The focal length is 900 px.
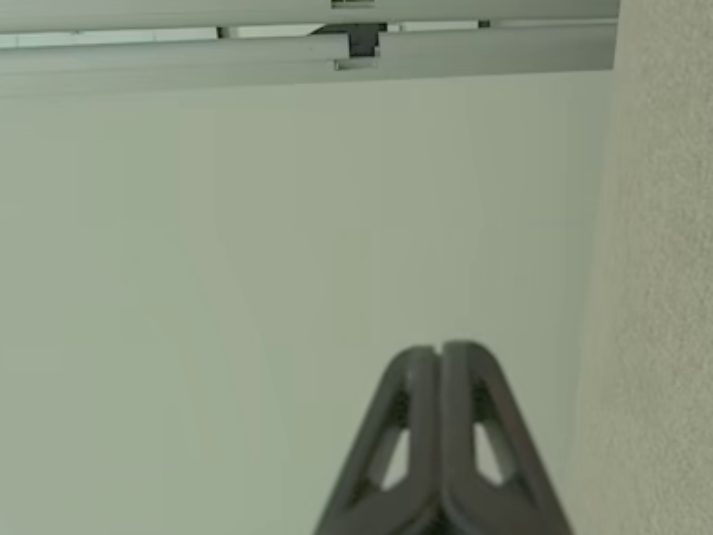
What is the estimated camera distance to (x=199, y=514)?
0.951 metres

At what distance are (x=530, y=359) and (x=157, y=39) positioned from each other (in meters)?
0.440

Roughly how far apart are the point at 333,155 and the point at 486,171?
130mm

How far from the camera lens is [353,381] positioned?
2.861 ft

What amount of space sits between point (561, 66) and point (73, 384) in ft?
1.749

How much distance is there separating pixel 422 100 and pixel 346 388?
0.981 ft

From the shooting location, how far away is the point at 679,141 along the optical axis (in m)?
0.315

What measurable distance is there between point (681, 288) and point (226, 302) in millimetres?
567

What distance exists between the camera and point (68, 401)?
34.39 inches

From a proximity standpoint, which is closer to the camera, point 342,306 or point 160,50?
point 160,50

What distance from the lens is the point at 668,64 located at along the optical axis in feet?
1.073

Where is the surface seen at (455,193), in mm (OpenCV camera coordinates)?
(86, -63, 773)

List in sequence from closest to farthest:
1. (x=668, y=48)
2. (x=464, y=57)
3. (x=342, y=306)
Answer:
(x=668, y=48), (x=464, y=57), (x=342, y=306)

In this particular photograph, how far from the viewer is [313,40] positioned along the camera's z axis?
28.35 inches

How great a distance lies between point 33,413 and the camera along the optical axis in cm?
87.7

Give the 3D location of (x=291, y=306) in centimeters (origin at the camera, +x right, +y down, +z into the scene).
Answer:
(-5.9, 3.7, 83.2)

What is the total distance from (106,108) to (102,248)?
5.09 inches

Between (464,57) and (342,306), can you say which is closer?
(464,57)

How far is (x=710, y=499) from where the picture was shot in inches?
11.60

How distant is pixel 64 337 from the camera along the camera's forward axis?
83.7 centimetres

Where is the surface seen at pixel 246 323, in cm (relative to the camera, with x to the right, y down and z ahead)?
(-10.2, 5.3, 84.1)

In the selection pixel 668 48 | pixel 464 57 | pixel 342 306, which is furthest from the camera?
pixel 342 306
